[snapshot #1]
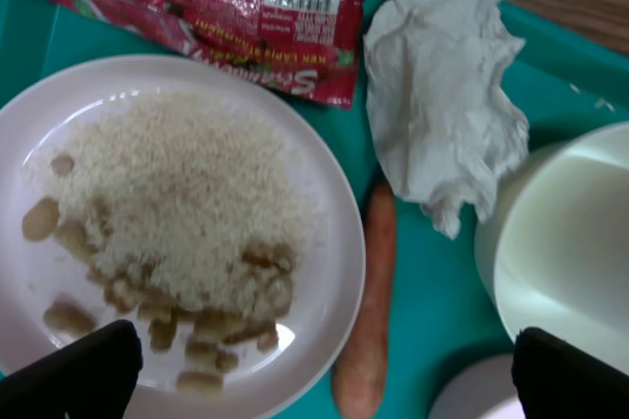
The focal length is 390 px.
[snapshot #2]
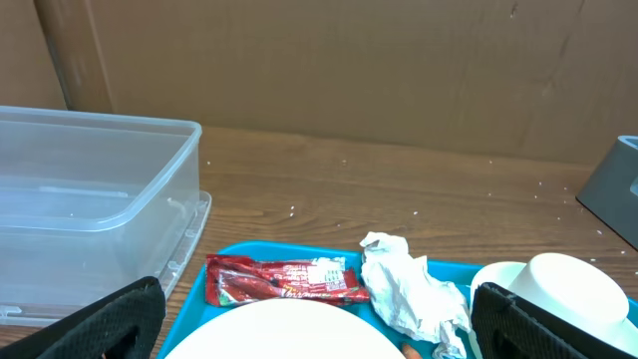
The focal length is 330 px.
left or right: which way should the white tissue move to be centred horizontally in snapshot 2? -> left
